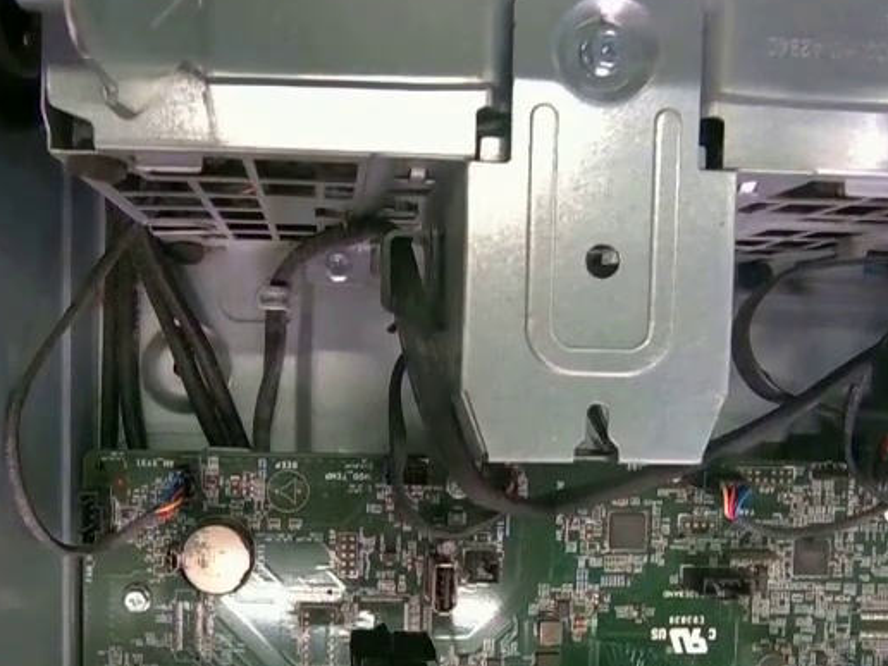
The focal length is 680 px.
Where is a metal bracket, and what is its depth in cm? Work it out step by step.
Location: (596, 276)
Edges: (466, 218), (729, 225)
Size in the image = sqrt((729 - 466)**2 + (225 - 218)**2) = 263 px
True size ~ 4.8 cm
Distance = focal length * true size / size in the image = 680 * 4.8 / 263 = 12.4 cm
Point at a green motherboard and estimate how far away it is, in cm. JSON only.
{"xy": [637, 611], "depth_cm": 21.0}
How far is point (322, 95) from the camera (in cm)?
12.0
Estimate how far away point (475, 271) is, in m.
0.120
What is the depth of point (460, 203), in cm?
12.3
